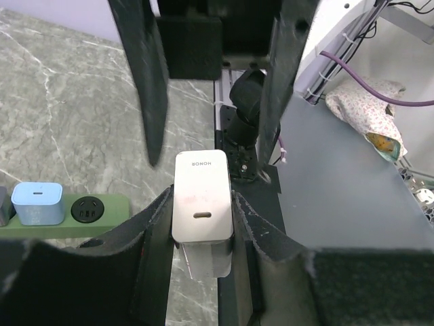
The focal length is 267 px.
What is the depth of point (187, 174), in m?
0.141
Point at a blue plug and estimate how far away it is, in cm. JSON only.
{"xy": [37, 203], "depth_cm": 26.1}
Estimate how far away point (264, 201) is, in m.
0.457
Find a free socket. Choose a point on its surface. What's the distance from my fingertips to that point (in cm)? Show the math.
Where the fingertips would meet: pixel (205, 196), depth ≈ 14.9 cm
Free socket: pixel (86, 209), depth ≈ 31.7 cm
Forward = object depth - fingertip depth = 31.7 - 14.9 = 16.8 cm
Right of the fingertips ≈ -14.9 cm
Down from the fingertips ≈ 3.6 cm
Straight-line distance = sqrt(forward^2 + right^2 + down^2) = sqrt(16.8^2 + (-14.9)^2 + 3.6^2) = 22.7 cm
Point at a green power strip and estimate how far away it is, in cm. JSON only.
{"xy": [109, 214], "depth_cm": 32.5}
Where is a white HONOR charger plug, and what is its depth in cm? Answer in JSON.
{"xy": [202, 200], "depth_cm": 13.0}
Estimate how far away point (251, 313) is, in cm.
7.2
